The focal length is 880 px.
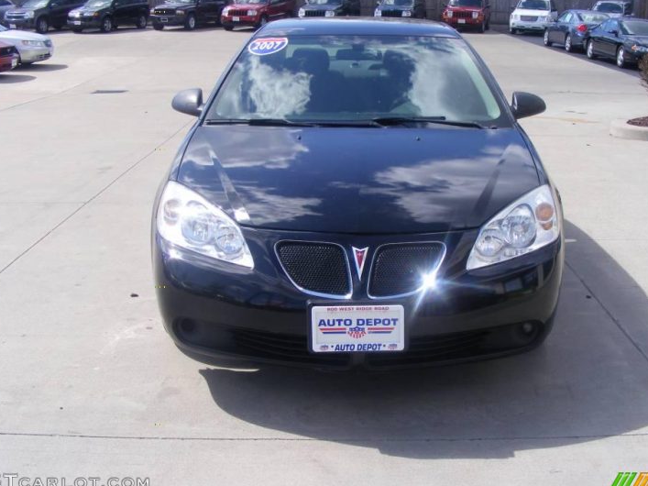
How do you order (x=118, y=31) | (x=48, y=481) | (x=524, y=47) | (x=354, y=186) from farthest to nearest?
(x=118, y=31)
(x=524, y=47)
(x=354, y=186)
(x=48, y=481)

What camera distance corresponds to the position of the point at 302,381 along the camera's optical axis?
4.53 metres

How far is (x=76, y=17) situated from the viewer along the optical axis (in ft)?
109

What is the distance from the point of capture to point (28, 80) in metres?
19.1

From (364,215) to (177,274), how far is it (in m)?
0.90

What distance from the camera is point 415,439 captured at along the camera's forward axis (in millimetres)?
3958

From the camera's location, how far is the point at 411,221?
159 inches

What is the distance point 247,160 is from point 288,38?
161 centimetres

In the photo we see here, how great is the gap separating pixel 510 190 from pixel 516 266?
17.9 inches

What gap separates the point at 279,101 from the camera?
5.40 meters

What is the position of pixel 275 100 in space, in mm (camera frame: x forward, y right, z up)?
(5413, -297, 871)

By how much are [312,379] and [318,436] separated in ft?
1.94

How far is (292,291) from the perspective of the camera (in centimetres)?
389

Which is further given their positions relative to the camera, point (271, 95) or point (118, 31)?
point (118, 31)

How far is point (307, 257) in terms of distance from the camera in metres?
3.98

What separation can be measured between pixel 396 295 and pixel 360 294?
158mm

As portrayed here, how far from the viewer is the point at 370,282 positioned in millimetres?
3906

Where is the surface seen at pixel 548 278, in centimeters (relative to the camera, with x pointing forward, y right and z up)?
(414, 105, -17)

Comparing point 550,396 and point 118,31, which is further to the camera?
point 118,31

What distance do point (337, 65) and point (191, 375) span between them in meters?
2.22

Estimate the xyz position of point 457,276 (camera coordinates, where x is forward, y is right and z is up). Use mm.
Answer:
(3919, 594, -148)

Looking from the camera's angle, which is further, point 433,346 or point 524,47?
point 524,47

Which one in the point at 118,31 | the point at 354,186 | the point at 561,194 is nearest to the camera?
the point at 354,186
